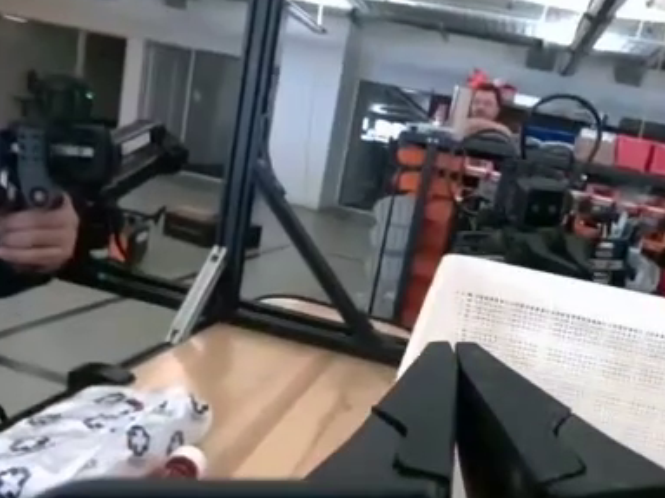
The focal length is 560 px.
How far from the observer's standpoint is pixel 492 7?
4.465m

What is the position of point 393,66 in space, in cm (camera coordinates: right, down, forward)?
(52.4, -153.3, 475.6)

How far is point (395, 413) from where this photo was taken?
7.2 cm

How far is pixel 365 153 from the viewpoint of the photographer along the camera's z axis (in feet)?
16.030

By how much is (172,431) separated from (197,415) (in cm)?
3.1

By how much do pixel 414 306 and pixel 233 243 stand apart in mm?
2007

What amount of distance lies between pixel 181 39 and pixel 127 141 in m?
4.412

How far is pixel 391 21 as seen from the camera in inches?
185.52

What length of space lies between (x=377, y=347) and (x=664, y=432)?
0.429 meters

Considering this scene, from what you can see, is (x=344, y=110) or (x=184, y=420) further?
(x=344, y=110)

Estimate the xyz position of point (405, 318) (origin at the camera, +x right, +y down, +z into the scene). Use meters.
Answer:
(0.364, 0.342, 2.739)

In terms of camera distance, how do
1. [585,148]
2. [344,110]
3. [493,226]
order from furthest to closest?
[344,110] > [585,148] > [493,226]

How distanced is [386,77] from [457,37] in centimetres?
66.8

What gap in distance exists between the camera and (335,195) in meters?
4.992

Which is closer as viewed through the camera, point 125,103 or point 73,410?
point 73,410

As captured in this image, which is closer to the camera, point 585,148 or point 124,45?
point 585,148

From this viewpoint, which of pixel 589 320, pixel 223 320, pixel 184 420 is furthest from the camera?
pixel 223 320

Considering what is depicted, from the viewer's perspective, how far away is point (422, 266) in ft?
8.772

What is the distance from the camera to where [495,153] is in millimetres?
2419

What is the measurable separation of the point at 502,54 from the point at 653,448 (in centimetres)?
461.7

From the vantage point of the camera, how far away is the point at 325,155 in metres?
4.953

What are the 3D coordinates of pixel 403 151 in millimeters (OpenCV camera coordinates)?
(355, -474, 2748)

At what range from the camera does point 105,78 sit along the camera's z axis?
508.7 cm
